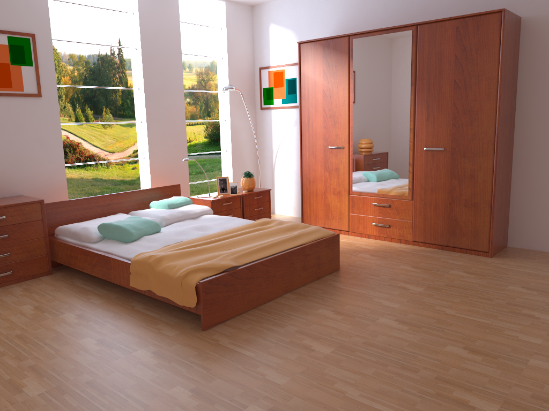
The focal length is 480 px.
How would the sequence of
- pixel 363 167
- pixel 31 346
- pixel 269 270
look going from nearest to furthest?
pixel 31 346
pixel 269 270
pixel 363 167

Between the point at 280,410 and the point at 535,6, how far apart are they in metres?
3.81

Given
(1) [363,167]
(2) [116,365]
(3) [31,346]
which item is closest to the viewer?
(2) [116,365]

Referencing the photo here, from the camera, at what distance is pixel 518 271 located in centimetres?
365

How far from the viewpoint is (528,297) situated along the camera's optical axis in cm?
311

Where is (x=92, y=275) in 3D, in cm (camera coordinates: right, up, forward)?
(-146, -56, 381)

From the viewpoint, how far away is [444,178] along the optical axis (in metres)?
4.16

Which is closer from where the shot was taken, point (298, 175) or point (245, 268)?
point (245, 268)

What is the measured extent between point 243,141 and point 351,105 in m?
1.76

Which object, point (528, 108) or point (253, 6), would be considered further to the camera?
point (253, 6)

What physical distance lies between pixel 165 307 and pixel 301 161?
255 centimetres

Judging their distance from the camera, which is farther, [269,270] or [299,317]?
[269,270]

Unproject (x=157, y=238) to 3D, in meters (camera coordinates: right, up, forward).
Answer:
(-0.89, -0.25, 3.65)

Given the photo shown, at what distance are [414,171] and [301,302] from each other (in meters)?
1.89

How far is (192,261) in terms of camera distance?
9.83ft

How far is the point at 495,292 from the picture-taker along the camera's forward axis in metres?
3.22

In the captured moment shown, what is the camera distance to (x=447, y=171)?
4.13 meters

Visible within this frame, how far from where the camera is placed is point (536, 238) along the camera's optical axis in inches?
164

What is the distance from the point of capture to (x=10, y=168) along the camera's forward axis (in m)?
3.94

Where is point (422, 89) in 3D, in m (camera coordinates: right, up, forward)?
(1.30, 1.02, 4.17)

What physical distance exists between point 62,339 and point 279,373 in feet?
4.23

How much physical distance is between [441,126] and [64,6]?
5027 mm

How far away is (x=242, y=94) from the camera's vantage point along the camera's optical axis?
216 inches
